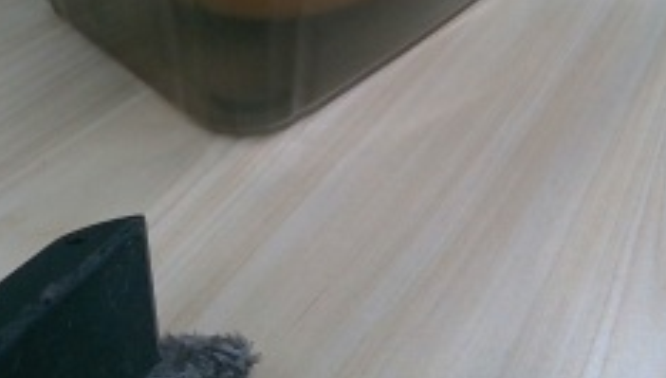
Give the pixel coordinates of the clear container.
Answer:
(251, 41)

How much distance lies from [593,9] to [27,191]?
0.26 m

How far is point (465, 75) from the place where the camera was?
0.856ft

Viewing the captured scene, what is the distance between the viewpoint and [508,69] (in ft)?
0.87

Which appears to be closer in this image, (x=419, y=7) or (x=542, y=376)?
(x=542, y=376)

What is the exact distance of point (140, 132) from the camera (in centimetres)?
22.4

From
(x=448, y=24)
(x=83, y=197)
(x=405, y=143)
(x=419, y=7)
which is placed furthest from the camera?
(x=448, y=24)

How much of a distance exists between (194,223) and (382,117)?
8.3cm

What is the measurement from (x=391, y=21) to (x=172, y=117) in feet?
0.30

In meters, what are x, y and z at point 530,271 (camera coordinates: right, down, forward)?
(0.065, 0.027, 0.199)

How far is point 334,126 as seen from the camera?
234mm

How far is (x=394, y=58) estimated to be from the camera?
264 mm

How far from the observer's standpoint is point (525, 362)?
17.8cm

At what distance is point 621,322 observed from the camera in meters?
0.19

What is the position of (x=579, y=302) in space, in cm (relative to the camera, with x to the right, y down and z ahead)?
(8.0, 3.7, 19.3)

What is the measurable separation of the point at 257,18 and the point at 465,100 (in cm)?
9.9

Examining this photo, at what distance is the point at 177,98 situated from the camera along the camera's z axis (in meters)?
0.23

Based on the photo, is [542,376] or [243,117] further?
[243,117]
